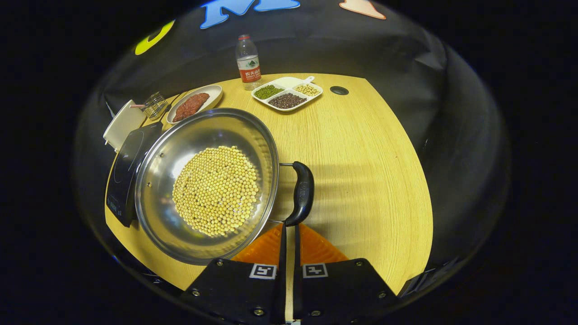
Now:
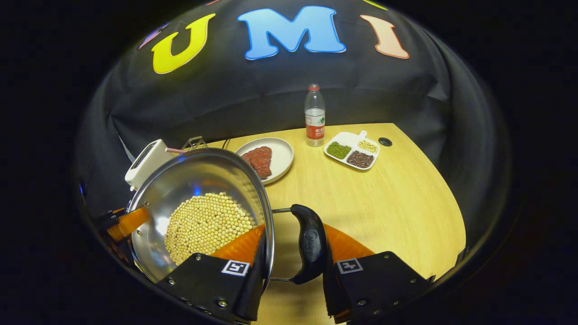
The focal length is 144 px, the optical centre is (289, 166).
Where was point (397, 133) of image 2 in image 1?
[364, 87]
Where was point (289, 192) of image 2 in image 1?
hidden
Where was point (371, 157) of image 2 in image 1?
[303, 100]
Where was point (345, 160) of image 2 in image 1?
[266, 101]
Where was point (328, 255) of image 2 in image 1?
on the gripper
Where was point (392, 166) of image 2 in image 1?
[331, 113]
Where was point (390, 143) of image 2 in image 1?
[345, 93]
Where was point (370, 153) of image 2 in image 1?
[305, 96]
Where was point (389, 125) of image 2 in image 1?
[357, 79]
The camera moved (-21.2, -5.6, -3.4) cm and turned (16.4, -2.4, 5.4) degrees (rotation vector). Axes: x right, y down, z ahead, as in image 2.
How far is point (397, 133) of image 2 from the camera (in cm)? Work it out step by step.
Same point in image 1: (364, 87)
Lens distortion: too large to triangulate
Depth ≈ 47.2 cm
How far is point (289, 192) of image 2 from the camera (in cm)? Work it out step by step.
Same point in image 1: hidden, so can't triangulate
Depth ≈ 36.5 cm
